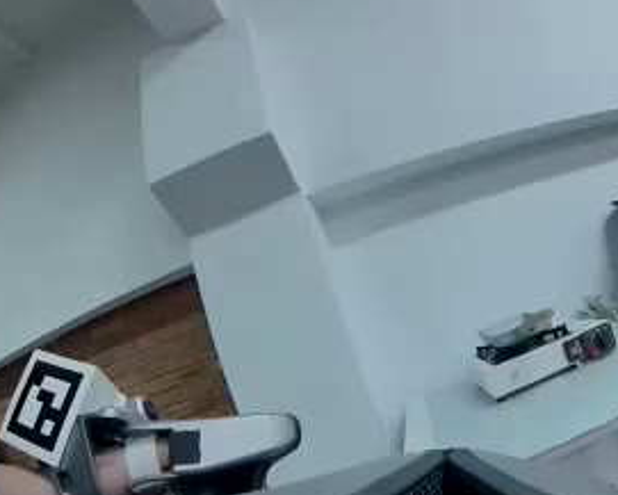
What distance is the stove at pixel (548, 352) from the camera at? 0.579 metres
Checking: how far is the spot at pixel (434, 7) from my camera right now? 1.163 metres
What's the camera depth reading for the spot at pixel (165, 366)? 1.326 metres
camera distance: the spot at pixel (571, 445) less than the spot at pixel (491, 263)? yes
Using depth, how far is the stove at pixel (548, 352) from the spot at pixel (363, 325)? 0.637 metres
